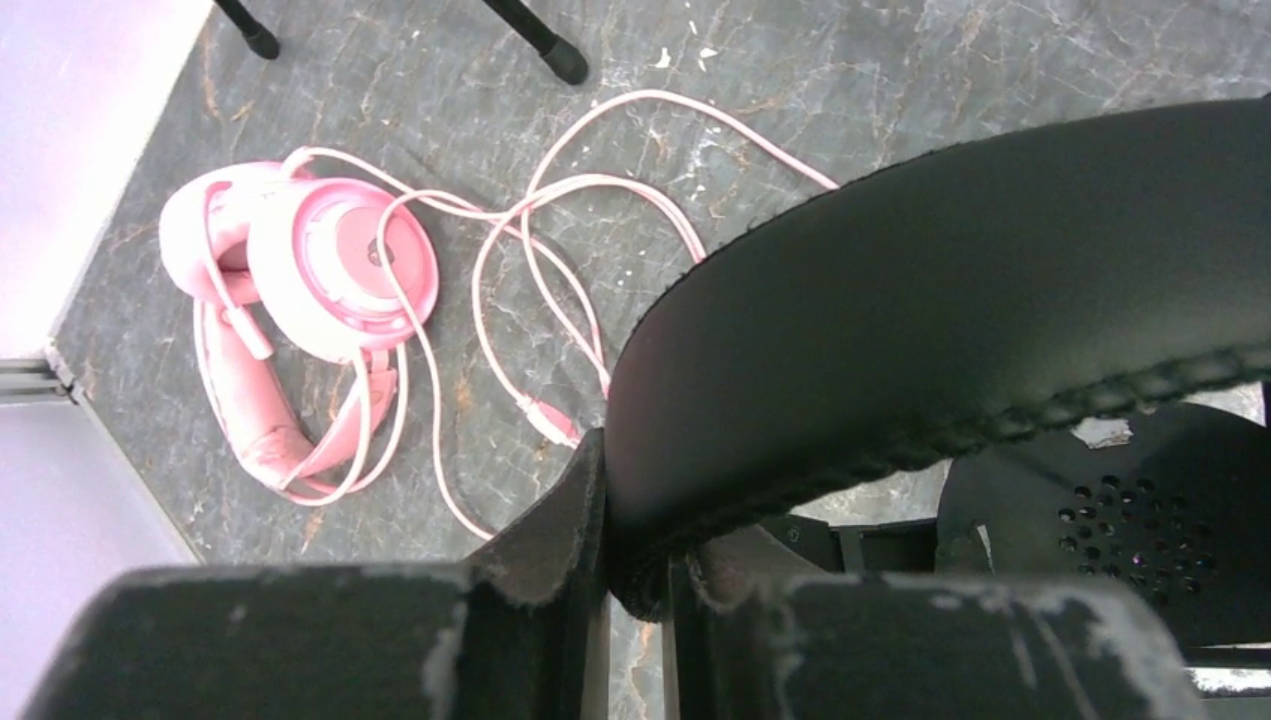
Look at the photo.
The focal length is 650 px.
Q: If this photo were rotated 180 degrees, would the earcup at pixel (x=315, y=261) end up left of centre?
A: no
Q: From the camera's own point of view, is the pink headphones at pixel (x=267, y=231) toward its right or left?
A: left
Q: If only the right half of the picture were kept, would the pink headphones be cropped out?
A: yes
